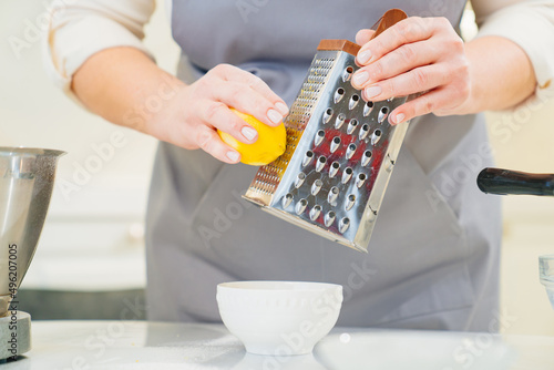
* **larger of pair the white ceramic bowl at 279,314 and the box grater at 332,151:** The box grater
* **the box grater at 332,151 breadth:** 108mm
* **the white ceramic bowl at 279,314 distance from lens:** 929mm
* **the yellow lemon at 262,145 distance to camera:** 951mm
